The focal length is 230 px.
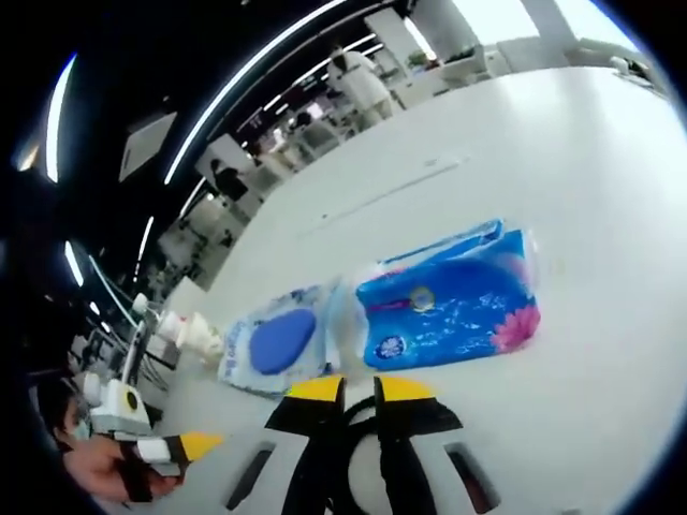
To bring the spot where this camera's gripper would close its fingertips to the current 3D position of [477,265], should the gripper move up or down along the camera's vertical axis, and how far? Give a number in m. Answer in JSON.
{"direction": "up", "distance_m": 0.057}

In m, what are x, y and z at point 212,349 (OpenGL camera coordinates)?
(-0.206, -0.117, -0.269)

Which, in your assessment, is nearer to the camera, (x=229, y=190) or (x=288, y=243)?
(x=288, y=243)

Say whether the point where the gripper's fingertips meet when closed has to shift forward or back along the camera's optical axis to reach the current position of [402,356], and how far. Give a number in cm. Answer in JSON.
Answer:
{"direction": "forward", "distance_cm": 2.3}

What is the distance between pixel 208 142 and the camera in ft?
10.23

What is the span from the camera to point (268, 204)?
2.835 feet

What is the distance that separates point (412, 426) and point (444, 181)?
0.27m

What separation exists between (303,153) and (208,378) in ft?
10.17

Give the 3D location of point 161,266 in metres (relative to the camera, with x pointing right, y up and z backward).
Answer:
(-3.738, 0.039, -3.260)

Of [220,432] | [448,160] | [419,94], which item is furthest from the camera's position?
[419,94]

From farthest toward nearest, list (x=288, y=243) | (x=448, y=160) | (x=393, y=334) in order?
(x=288, y=243) > (x=448, y=160) > (x=393, y=334)

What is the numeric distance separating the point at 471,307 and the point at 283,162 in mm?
2805

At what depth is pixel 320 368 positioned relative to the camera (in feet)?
0.53

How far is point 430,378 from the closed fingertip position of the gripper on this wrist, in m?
0.04

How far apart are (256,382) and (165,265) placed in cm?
473.7

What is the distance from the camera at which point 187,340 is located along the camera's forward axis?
241 mm

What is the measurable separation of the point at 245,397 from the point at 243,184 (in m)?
3.17

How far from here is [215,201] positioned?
3.47 m

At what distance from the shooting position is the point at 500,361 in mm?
111

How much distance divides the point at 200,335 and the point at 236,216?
12.409 feet

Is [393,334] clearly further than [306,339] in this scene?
No

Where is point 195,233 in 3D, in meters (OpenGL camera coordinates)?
(-3.113, 0.695, -3.671)

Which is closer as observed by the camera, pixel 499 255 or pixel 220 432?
pixel 499 255

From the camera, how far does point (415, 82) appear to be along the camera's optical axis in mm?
1965

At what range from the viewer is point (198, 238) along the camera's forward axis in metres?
3.72

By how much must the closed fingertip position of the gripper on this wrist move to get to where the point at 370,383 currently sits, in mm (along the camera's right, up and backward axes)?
(1, -30, -27)

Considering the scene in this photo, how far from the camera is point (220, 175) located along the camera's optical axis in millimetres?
2594
